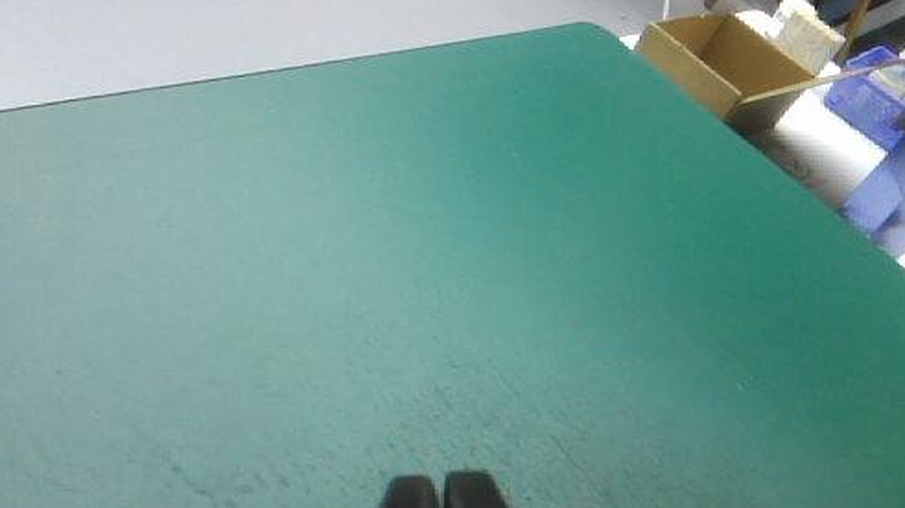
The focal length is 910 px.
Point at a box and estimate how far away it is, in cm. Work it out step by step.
Location: (681, 48)
Opposite edges: (666, 20), (785, 110)
Apparent span = √((785 − 666)² + (110 − 20)²) = 149 px
Actual span ≈ 23.2 cm
Distance from the camera = focal length × actual span / apparent span = 910 × 23.2 / 149 = 141.7 cm
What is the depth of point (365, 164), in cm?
63.6
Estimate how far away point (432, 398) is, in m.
0.499
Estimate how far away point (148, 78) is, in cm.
194.9
